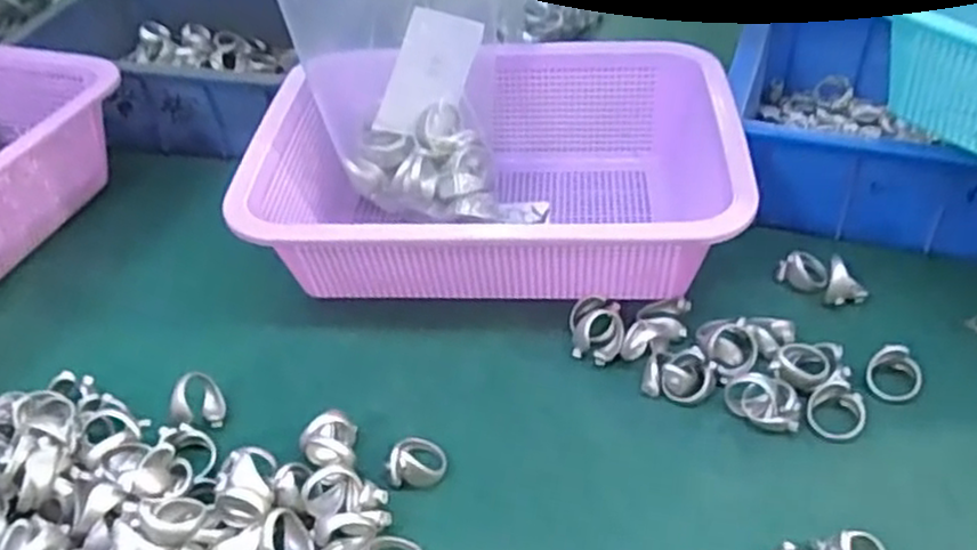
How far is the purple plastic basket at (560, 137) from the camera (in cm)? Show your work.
Edge pixels: (230, 180), (758, 184)
Real size ≈ 30.7 cm
Size in pixels = √((758 - 230)² + (184 - 180)²) = 528 px
Focal length ≈ 800 px
Distance = focal length × real size / size in pixels = 800 × 30.7 / 528 = 46.5 cm
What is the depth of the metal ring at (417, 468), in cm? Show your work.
Edge pixels: (385, 465), (448, 465)
Real size ≈ 2.8 cm
Size in pixels = 448 - 385 = 63 px
Distance = focal length × real size / size in pixels = 800 × 2.8 / 63 = 35.6 cm
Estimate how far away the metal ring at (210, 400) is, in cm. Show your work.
Edge pixels: (169, 406), (227, 406)
Real size ≈ 2.8 cm
Size in pixels = 227 - 169 = 58 px
Distance = focal length × real size / size in pixels = 800 × 2.8 / 58 = 38.6 cm
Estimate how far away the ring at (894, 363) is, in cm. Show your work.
Edge pixels: (894, 344), (894, 403)
Real size ≈ 2.8 cm
Size in pixels = 403 - 344 = 59 px
Distance = focal length × real size / size in pixels = 800 × 2.8 / 59 = 38.0 cm
